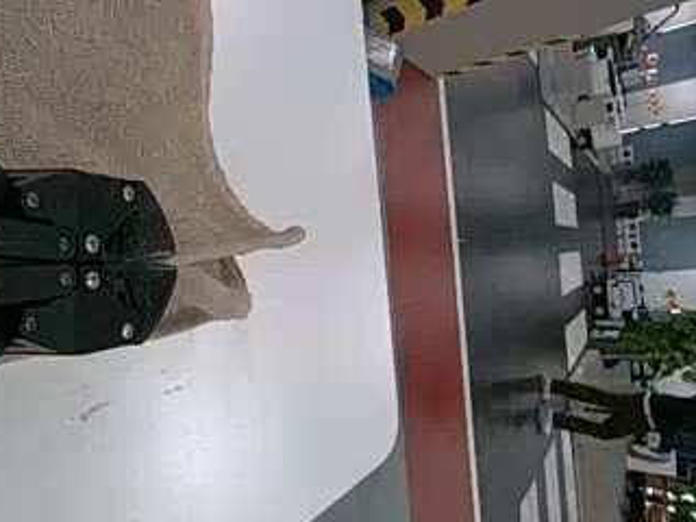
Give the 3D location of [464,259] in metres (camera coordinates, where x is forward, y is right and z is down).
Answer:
(3.171, 0.771, -0.007)

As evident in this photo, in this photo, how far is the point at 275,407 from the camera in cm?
34.9

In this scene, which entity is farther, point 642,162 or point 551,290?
point 642,162

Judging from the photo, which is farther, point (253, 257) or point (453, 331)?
point (453, 331)

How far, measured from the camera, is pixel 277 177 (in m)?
0.37

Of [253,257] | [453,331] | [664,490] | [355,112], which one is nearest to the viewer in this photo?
[253,257]

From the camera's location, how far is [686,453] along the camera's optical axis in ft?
36.70

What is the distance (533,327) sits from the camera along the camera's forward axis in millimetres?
4745

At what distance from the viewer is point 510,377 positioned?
3890 mm

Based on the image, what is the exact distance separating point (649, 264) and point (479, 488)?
41.257 feet

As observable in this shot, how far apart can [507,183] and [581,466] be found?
422.1cm

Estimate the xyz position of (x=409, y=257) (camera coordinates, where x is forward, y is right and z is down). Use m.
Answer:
(2.445, 0.316, -0.017)

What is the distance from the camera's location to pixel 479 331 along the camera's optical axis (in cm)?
332.4

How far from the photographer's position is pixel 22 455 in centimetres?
20.6

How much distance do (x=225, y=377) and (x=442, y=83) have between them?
308.5 cm

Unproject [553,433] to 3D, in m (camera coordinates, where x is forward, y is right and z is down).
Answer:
(5.211, 2.241, 1.892)

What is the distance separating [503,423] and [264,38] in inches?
148.32

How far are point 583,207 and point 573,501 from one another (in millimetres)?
5438

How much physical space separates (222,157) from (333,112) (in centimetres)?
15.6

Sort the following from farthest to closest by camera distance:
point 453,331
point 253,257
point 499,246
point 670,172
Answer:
1. point 670,172
2. point 499,246
3. point 453,331
4. point 253,257

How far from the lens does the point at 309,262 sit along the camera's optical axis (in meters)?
0.40

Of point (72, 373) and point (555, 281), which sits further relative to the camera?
point (555, 281)

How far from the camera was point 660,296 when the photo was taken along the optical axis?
42.505 ft
